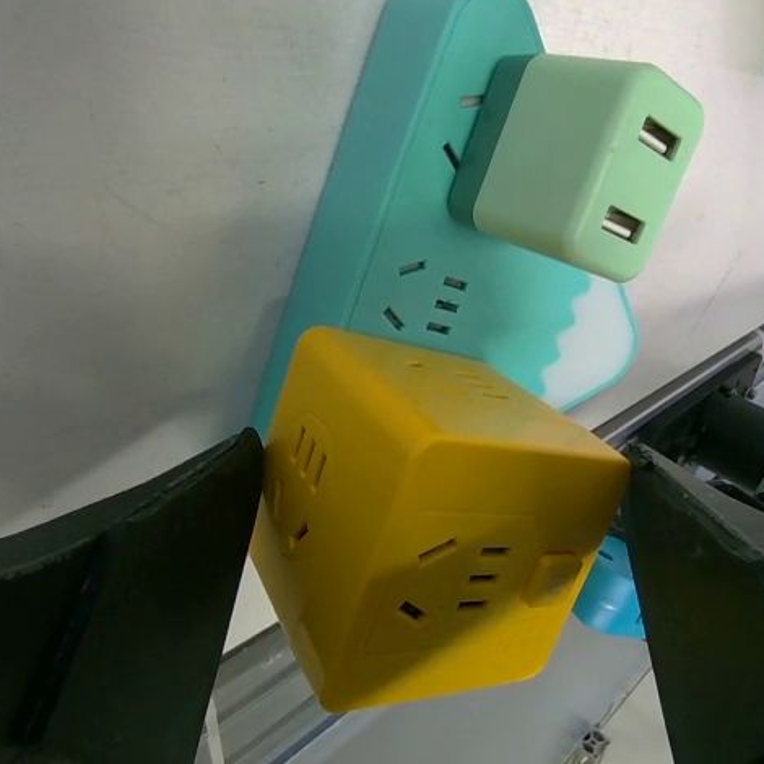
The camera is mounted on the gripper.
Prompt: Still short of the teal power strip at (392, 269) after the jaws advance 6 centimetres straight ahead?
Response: No

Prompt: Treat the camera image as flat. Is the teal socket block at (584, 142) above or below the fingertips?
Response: In the camera image, the teal socket block at (584, 142) is above the fingertips.

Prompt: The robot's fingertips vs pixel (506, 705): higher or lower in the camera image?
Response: In the camera image, the robot's fingertips appear higher than pixel (506, 705).

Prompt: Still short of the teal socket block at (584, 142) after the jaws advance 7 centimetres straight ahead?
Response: No

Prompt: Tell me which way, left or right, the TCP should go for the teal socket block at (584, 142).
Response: Should be right.

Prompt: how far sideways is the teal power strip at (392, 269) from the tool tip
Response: That's 1.3 centimetres left.

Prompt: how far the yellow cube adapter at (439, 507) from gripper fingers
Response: I estimate 3.8 centimetres.

